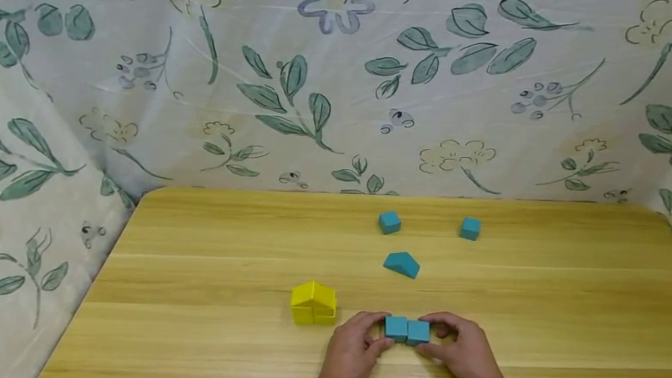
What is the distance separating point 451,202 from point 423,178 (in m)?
0.083

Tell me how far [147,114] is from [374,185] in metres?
0.413

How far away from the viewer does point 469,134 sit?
0.656 m

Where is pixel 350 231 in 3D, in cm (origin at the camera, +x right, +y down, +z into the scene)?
(2.6, 8.3, 72.5)

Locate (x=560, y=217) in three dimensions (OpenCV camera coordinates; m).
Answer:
(0.422, 0.060, 0.744)

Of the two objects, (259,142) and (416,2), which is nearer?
(416,2)

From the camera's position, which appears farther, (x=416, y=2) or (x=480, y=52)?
(x=480, y=52)

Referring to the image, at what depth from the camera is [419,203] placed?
2.526ft

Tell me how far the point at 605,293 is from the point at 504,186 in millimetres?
248

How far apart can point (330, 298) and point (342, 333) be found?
0.052 m

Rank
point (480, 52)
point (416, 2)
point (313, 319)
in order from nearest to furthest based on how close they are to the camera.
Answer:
point (416, 2) < point (480, 52) < point (313, 319)

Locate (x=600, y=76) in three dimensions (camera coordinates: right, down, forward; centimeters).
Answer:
(38.2, -17.9, 55.0)

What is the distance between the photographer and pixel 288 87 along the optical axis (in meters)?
0.592

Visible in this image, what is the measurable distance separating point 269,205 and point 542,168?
0.500 meters

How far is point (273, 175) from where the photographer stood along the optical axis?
0.757 metres

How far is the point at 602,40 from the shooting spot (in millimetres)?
507

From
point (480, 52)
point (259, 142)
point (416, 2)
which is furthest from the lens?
point (259, 142)

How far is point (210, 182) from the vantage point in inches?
30.75

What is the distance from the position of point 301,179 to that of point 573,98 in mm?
480

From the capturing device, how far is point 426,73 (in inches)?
22.28

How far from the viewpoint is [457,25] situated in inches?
19.79

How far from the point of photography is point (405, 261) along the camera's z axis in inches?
26.62

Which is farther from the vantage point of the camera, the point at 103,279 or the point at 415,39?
the point at 103,279
